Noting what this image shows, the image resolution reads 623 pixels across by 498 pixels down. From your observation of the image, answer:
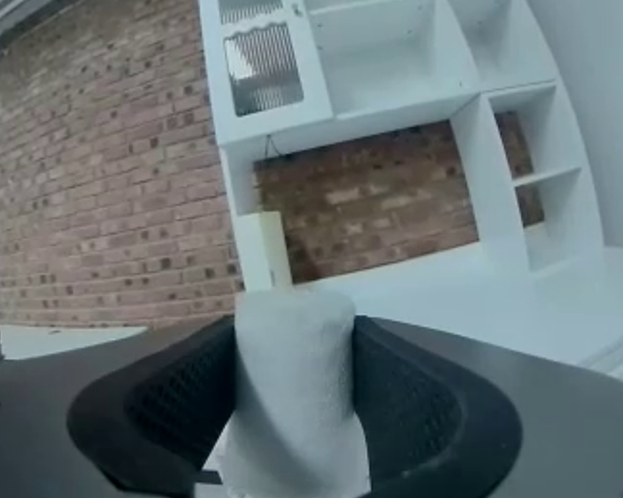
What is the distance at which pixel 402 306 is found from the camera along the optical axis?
75.6 cm

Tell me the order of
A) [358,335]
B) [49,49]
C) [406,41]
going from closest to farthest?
[358,335] → [406,41] → [49,49]

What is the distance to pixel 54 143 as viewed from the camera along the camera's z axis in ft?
3.27

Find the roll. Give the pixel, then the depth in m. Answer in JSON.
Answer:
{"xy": [295, 400], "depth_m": 0.104}

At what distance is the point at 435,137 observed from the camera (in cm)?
92.2

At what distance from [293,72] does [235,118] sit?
7.43 inches

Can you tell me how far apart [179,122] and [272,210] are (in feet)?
1.62

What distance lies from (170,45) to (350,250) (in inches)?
42.77

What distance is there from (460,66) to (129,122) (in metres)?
1.20

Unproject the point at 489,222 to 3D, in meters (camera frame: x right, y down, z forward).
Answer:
(0.528, -0.059, 0.793)

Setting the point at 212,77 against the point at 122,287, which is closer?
the point at 212,77

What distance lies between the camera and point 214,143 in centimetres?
96.5

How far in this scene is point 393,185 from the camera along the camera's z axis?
3.128 feet

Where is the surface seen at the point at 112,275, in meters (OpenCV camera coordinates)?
(-0.790, 0.142, 1.057)

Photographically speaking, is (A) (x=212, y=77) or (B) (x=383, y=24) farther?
(B) (x=383, y=24)

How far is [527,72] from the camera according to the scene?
67.0 cm

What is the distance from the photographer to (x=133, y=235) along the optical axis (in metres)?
1.03

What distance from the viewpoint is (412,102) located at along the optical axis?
0.63m
